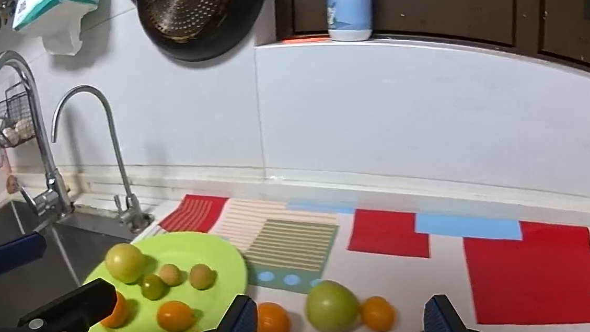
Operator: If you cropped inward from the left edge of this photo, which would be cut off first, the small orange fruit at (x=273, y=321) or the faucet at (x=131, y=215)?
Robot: The faucet
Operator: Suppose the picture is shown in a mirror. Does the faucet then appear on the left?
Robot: No
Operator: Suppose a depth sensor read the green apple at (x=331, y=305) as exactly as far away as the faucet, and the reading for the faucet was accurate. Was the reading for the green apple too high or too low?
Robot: Too high
